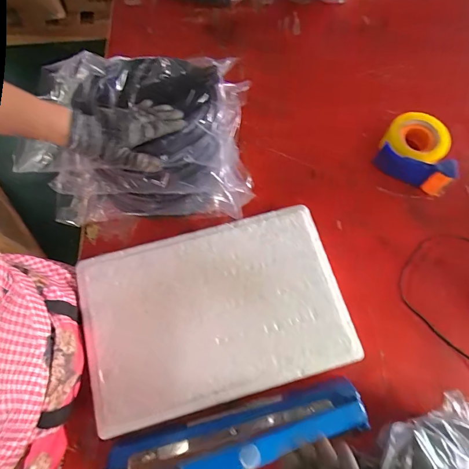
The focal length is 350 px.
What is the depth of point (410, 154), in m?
0.695
